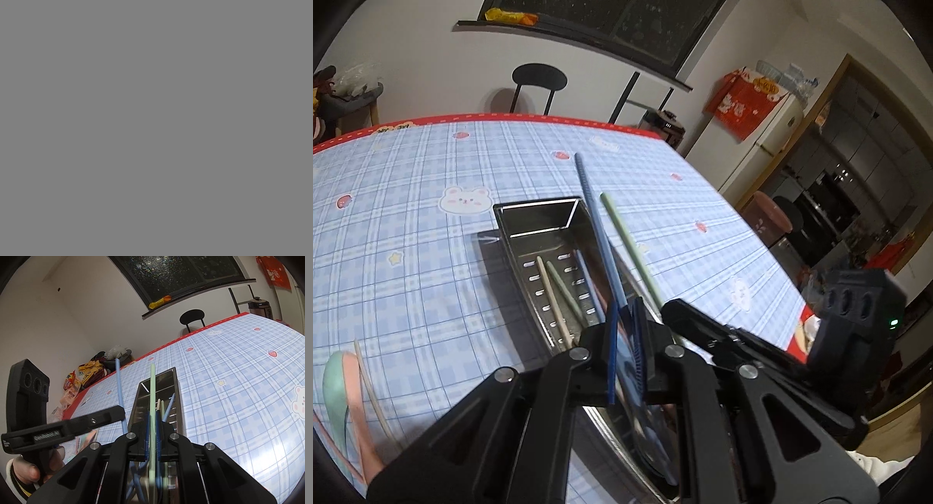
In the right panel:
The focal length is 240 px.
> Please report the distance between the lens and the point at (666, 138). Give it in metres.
In this image, the depth of the point at (666, 138) is roughly 1.240 m.
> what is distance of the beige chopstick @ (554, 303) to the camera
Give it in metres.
From the viewpoint of this photo, the beige chopstick @ (554, 303) is 0.198 m away.
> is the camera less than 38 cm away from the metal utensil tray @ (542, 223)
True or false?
True.
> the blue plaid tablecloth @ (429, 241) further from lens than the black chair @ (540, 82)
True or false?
False.
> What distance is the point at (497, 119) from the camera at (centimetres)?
The distance from the camera to the point at (497, 119) is 37.0 cm.
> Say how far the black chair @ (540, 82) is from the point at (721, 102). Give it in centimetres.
The 3D distance between the black chair @ (540, 82) and the point at (721, 102) comes to 142.7 cm.
